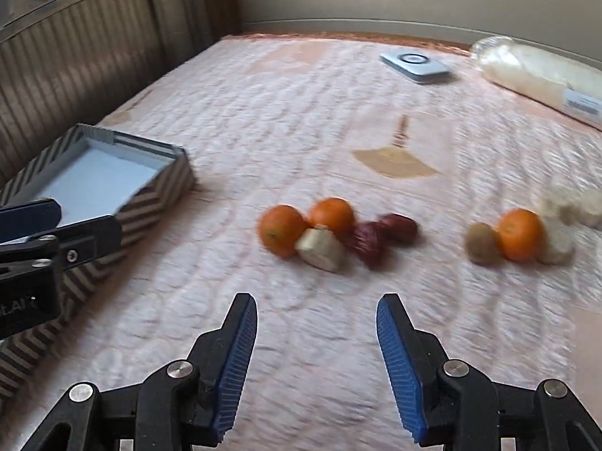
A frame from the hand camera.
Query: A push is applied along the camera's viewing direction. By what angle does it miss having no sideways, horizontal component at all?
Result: 44 degrees
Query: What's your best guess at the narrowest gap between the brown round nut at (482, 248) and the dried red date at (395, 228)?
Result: 0.03 m
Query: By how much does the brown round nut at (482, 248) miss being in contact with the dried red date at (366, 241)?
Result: 0.05 m
